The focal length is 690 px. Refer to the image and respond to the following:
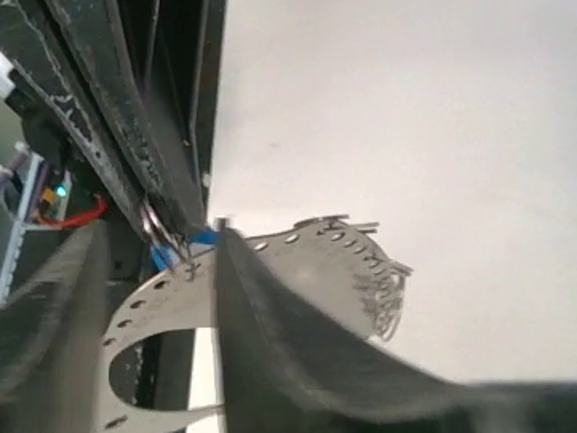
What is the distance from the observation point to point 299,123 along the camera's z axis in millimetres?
559

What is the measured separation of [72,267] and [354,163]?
43.3 cm

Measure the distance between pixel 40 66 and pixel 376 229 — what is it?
1.215ft

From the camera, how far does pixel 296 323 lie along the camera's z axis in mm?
95

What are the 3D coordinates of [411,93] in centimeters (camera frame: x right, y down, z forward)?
(9.3, -9.7, 55.7)

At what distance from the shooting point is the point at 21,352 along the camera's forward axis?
78 mm

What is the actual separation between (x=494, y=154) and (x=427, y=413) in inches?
19.73

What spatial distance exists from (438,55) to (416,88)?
3.8cm

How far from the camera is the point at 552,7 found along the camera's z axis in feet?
1.897

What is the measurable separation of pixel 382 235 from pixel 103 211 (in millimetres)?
214

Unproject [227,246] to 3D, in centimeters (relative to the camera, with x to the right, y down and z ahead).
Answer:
(-1.2, 0.6, 12.8)

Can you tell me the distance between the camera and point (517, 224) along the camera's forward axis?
1.608 ft

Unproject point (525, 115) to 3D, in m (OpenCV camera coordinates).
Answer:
(0.168, -0.074, 0.531)

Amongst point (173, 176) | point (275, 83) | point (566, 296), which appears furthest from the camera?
point (275, 83)

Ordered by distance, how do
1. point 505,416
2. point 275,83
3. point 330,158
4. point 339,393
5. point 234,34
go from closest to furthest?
1. point 505,416
2. point 339,393
3. point 330,158
4. point 275,83
5. point 234,34

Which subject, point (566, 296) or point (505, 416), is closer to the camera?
point (505, 416)

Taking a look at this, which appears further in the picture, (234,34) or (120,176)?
(234,34)

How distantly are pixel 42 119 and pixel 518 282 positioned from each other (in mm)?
321

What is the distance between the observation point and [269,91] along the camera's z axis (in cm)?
58.2

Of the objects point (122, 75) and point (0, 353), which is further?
point (122, 75)

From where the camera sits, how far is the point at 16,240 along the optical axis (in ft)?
1.761

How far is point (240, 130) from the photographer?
56.5cm

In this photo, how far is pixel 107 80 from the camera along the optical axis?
0.472 feet
